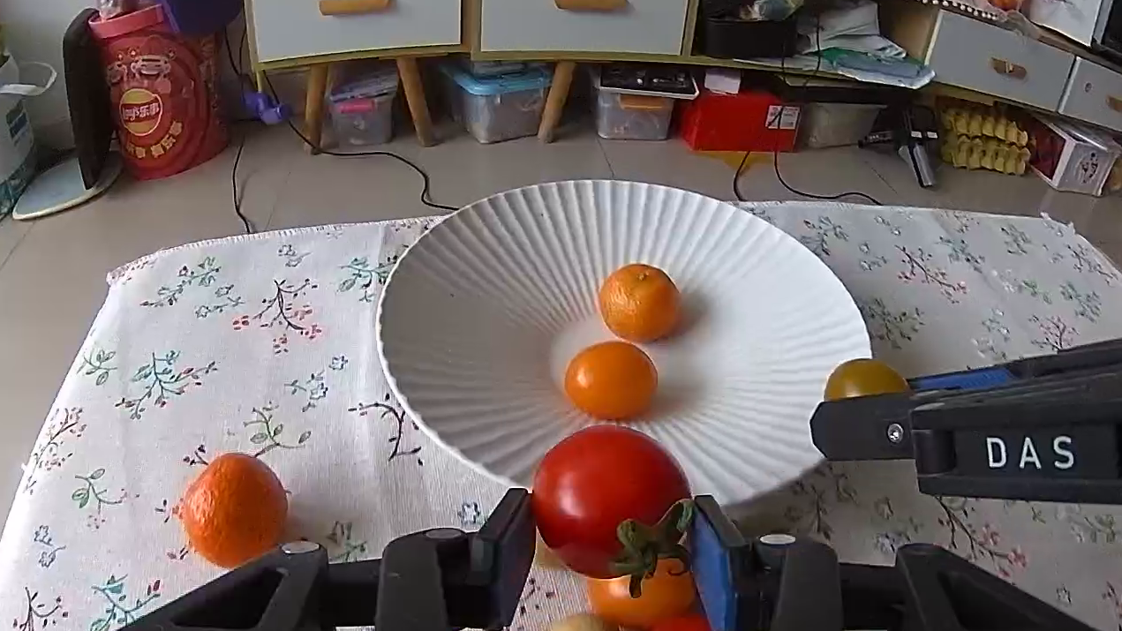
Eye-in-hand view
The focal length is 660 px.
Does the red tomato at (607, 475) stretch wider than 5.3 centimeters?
no
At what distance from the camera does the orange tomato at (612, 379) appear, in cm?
Maybe 25.9 centimeters.
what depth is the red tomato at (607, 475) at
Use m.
About 0.141 meters from the camera.
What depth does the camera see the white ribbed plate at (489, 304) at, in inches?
The depth is 11.7 inches.
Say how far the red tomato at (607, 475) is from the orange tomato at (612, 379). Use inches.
Just about 4.7 inches.
